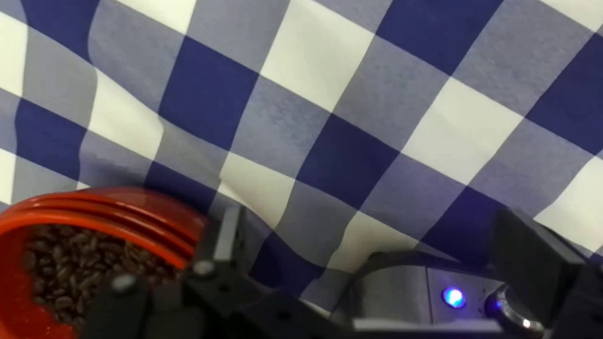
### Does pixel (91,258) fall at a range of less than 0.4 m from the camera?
Yes.

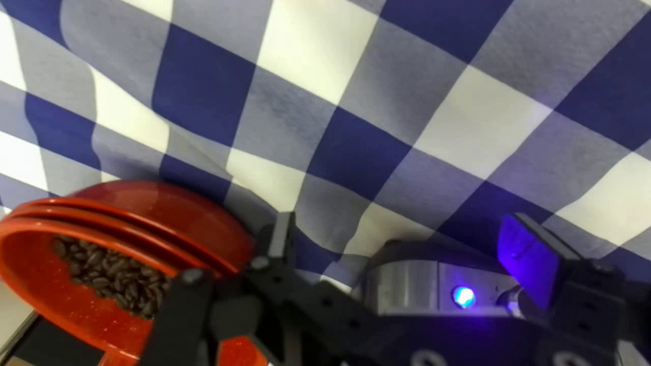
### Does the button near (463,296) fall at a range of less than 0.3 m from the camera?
Yes.

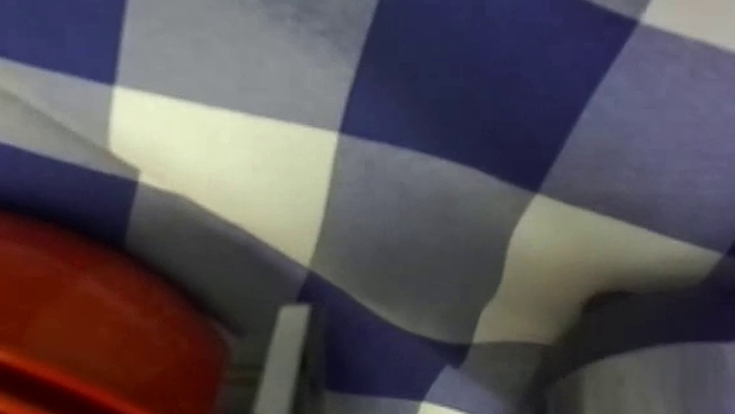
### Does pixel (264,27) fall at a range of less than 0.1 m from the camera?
No.

